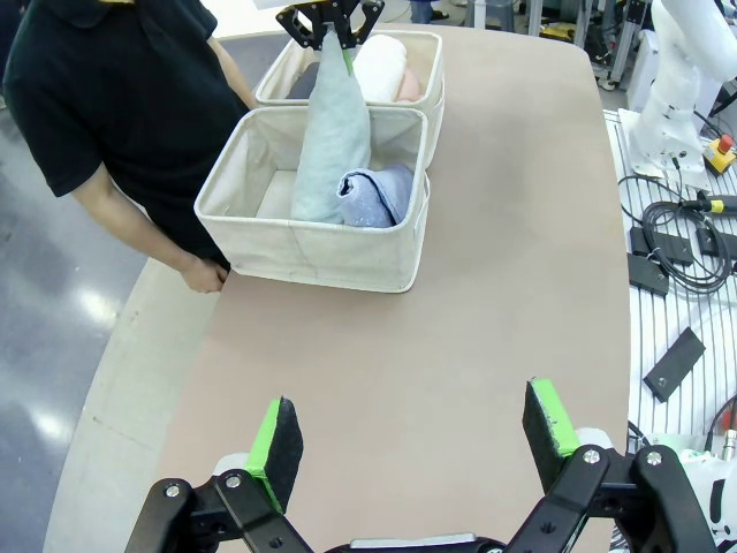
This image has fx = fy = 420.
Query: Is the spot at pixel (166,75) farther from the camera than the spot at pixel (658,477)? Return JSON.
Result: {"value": true}
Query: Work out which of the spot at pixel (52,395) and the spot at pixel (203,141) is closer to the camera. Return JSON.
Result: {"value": "spot at pixel (203,141)"}
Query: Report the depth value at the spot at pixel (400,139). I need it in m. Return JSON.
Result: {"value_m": 0.600}
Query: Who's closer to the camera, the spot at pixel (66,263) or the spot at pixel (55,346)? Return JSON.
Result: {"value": "spot at pixel (55,346)"}
